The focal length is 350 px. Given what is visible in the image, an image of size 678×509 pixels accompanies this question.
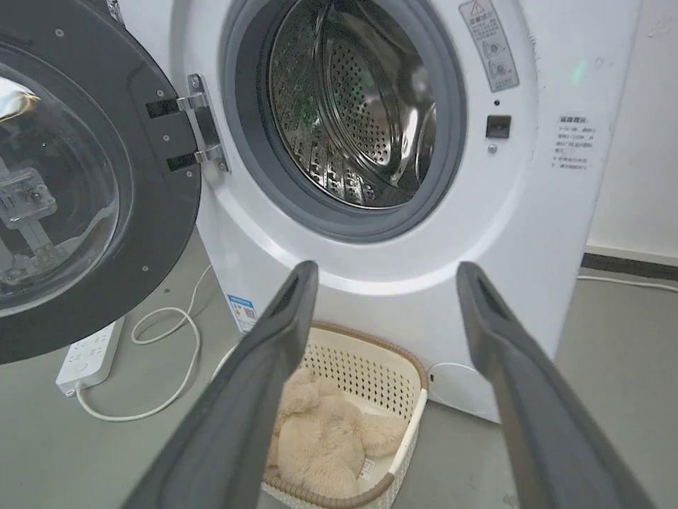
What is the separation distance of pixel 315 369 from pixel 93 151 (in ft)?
1.53

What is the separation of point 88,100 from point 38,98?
46mm

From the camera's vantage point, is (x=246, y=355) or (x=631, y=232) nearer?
(x=246, y=355)

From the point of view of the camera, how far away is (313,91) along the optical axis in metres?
0.61

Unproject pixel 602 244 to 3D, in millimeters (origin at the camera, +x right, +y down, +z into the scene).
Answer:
(648, -26, 787)

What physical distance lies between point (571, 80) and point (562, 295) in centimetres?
21.8

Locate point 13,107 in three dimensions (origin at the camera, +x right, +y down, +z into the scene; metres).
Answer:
(-0.343, -0.156, 0.386)

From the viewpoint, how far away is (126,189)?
18.65 inches

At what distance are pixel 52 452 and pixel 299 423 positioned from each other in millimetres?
506

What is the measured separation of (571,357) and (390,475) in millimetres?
473

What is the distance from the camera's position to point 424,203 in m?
0.41

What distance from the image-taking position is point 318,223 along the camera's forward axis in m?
0.52

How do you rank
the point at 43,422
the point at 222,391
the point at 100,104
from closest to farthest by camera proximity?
the point at 222,391, the point at 100,104, the point at 43,422

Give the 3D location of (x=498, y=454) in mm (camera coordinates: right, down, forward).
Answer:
(247, 311, 514)

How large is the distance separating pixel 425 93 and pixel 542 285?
1.574ft

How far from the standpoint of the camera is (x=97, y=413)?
71.4 centimetres

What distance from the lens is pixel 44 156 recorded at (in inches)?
16.30

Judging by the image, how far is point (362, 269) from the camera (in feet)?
1.70

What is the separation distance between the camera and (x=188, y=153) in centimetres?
51.8

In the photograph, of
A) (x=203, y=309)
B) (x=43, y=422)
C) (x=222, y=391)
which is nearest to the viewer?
(x=222, y=391)

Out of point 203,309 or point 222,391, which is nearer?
point 222,391

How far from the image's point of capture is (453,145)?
354mm
